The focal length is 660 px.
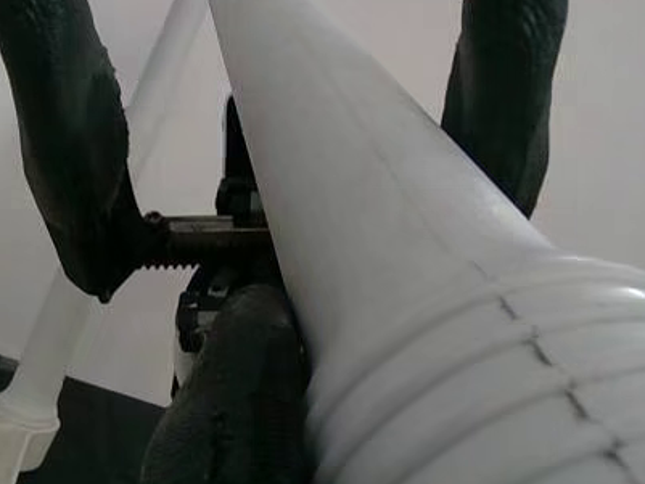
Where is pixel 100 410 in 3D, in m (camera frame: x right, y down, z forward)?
(-0.167, 0.127, 0.475)

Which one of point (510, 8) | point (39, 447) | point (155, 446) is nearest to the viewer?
point (155, 446)

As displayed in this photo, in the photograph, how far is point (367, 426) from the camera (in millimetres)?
77

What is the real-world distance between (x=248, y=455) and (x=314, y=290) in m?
0.021

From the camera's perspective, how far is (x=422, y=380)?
0.078 metres

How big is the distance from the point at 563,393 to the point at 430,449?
16 mm

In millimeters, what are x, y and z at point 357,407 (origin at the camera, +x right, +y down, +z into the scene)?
(4, 20, 78)

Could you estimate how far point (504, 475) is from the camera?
6.9 cm

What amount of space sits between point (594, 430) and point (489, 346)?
0.014 metres

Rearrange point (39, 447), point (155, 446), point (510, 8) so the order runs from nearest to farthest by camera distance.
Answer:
point (155, 446) < point (510, 8) < point (39, 447)

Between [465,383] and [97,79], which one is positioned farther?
[97,79]

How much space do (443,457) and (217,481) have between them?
2.5cm

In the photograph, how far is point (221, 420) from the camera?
0.229ft

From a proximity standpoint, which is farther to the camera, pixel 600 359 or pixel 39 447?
pixel 39 447

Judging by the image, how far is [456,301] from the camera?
3.21 inches

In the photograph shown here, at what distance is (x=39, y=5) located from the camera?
0.303ft

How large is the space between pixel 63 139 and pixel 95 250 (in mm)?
27

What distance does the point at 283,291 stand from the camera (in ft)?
0.281

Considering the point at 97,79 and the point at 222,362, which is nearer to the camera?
the point at 222,362

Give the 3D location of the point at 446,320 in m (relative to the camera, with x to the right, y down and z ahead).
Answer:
(0.015, 0.010, 0.081)

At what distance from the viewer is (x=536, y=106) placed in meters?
0.106

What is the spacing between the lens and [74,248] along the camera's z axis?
11.9 cm
